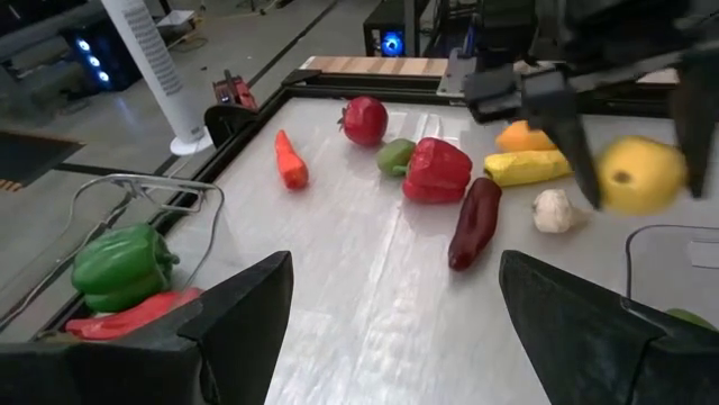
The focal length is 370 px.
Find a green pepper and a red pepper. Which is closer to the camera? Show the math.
Green pepper: pixel (126, 260), depth ≈ 34.1 cm
Red pepper: pixel (438, 179), depth ≈ 41.0 cm
Compare the depths: 34.1 < 41.0
Closer: green pepper
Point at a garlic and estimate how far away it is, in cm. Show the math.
Position in the image: (557, 215)
Edges: (537, 196), (569, 228)
Apparent span = √((569 - 537)² + (228 - 196)²) = 45 px
Physical span ≈ 4.4 cm
Distance from the camera = focal length · physical span / apparent span = 370 · 4.4 / 45 = 36.2 cm
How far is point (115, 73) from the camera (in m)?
3.05
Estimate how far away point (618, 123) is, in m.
0.52
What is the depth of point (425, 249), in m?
0.39
